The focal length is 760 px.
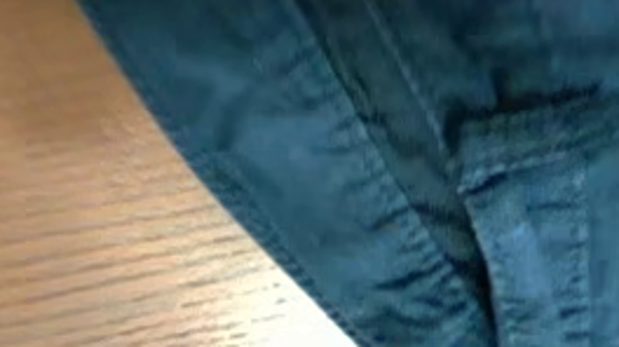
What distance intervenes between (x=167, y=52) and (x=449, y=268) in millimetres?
81

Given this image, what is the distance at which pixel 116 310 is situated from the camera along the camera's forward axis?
0.182 m

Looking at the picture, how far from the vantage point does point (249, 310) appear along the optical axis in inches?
7.22

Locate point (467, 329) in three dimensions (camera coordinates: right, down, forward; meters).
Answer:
(0.038, 0.037, 0.180)

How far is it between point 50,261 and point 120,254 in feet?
0.053

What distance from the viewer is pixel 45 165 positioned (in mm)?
174

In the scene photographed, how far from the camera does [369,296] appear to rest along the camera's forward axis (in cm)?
17.9

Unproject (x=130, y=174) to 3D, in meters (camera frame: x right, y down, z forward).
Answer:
(-0.041, 0.000, 0.175)

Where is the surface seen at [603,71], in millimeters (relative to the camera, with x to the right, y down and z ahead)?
(68, -24, 174)

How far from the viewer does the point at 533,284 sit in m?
0.177

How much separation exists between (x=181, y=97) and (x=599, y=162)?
97 mm

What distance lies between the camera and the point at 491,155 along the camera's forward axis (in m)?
0.171

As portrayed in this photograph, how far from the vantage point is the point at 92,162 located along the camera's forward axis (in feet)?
0.572

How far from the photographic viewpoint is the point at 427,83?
0.169 meters

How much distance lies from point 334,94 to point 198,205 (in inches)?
1.60

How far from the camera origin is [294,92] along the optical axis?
170 millimetres

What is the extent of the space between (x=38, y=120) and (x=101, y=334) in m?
0.052

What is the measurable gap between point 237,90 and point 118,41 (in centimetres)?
2.8
